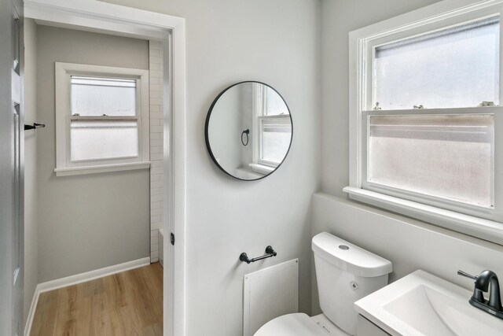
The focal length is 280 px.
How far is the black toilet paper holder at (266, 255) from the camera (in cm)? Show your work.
Edges: (239, 259), (274, 250)
Actual size ≈ 22.0 cm
Size in the image = √((274 − 239)² + (259 − 250)²) = 36 px
Depth = focal length × actual size / size in the image = 280 × 22.0 / 36 = 171.1 cm
